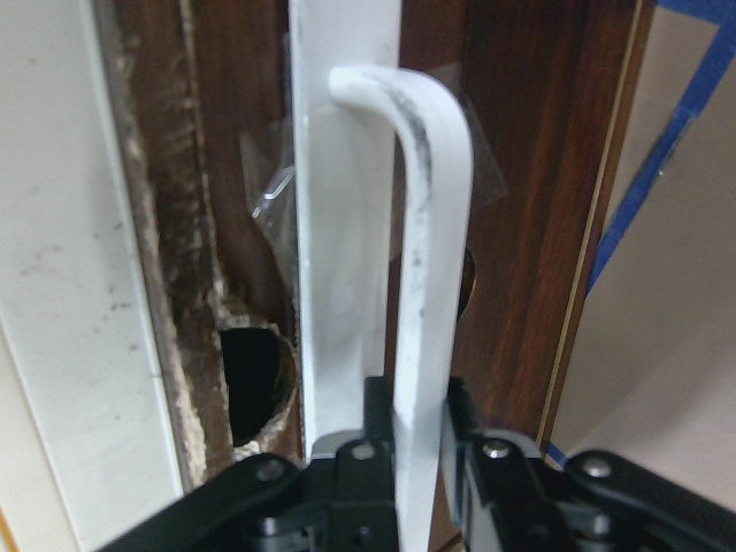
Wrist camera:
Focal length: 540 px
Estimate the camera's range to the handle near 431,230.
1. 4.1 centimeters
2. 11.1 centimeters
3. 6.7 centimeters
2
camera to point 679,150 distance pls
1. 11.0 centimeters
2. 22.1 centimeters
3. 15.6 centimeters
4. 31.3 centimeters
2
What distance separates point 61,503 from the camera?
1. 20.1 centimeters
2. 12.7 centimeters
2
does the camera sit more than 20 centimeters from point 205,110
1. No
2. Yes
1
